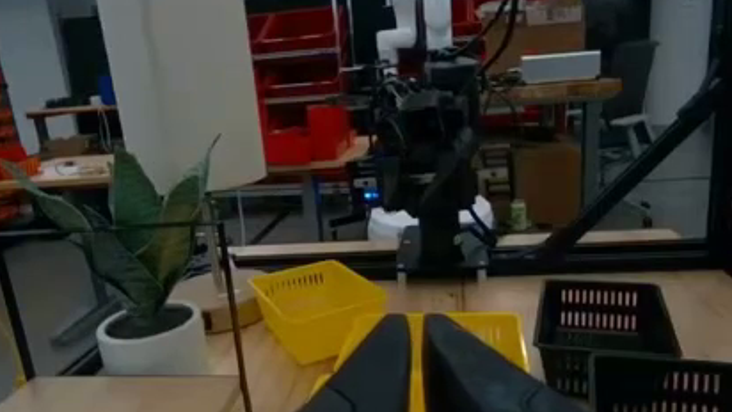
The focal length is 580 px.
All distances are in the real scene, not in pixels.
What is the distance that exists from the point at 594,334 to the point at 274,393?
1.143ft

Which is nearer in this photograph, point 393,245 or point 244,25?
point 244,25

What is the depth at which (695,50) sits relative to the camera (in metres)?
4.028

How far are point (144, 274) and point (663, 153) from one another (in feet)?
2.084

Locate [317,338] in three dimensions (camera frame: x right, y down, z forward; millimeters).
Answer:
(-51, 138, 592)

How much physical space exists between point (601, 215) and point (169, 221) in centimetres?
55.6

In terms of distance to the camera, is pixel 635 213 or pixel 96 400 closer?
pixel 96 400

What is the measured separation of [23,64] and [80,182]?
291.6 centimetres

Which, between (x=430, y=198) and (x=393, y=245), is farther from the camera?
(x=393, y=245)

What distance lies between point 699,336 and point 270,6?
4.413 metres

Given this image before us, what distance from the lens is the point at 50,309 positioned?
2970 mm

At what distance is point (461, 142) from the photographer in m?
0.645

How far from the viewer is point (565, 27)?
2524 mm

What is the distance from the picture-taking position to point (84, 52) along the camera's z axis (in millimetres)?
4771

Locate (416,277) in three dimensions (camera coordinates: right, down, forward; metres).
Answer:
(0.071, 0.101, 0.798)

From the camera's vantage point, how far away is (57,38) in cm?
472.5

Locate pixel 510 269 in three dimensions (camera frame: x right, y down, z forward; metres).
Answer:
(0.202, 0.089, 0.794)

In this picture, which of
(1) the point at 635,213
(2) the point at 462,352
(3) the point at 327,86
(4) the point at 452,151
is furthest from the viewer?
(3) the point at 327,86

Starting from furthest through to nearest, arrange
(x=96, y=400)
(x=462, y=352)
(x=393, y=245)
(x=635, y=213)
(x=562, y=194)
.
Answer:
(x=635, y=213)
(x=562, y=194)
(x=393, y=245)
(x=96, y=400)
(x=462, y=352)

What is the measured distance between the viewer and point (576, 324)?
64.4 cm

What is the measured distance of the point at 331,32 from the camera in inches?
168.30

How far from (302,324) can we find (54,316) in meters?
2.760

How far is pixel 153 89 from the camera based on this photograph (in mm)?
617
